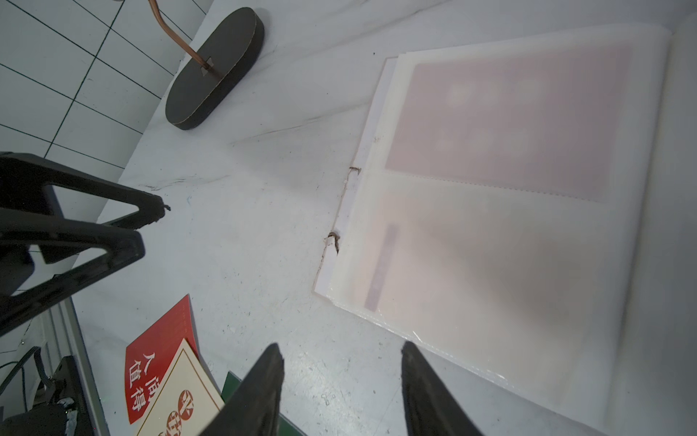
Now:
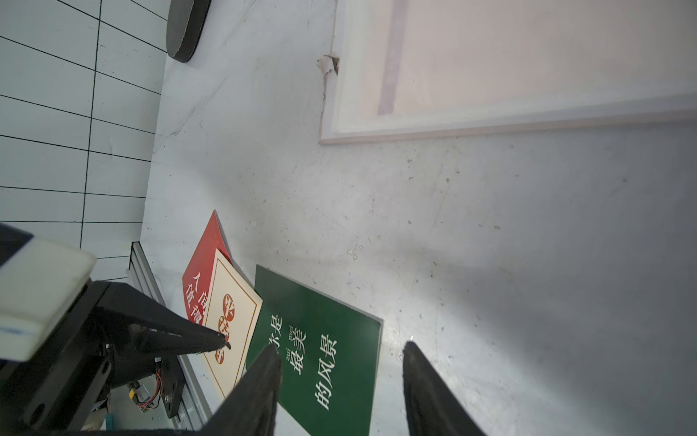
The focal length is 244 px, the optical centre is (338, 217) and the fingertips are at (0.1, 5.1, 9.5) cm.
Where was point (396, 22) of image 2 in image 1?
[387, 248]
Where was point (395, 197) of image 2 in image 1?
[366, 367]
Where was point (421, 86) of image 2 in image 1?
[397, 304]
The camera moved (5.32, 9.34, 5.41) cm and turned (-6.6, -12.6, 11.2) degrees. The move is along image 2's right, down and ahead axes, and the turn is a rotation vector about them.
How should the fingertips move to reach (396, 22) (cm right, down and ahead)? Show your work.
Same point in image 1: (387, 248)
Lens distortion: small, but non-square pixels can throw off triangulation
Depth ≈ 14.7 cm
Right of the camera ≈ 3.5 cm
Down from the camera ≈ -11.0 cm
From the fingertips = (right, down, depth) - fingertips = (3.5, -11.0, 14.7) - (0.1, 5.1, 9.5) = (3.4, -16.1, 5.2) cm
Between the fingers? no
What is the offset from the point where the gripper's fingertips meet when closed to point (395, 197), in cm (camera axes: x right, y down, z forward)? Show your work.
Same point in image 1: (366, 367)
Lens distortion: small, but non-square pixels can throw off triangulation
Depth ≈ 14.8 cm
Right of the camera = (x - centre x) × depth / focal length = (395 - 338) × 14.8 / 244 = 3.5 cm
Down from the camera = (y - centre y) × depth / focal length = (197 - 217) × 14.8 / 244 = -1.2 cm
From the fingertips = (right, down, depth) - fingertips = (3.5, -1.2, 14.8) - (0.1, 5.1, 9.5) = (3.4, -6.3, 5.3) cm
Between the fingers? no
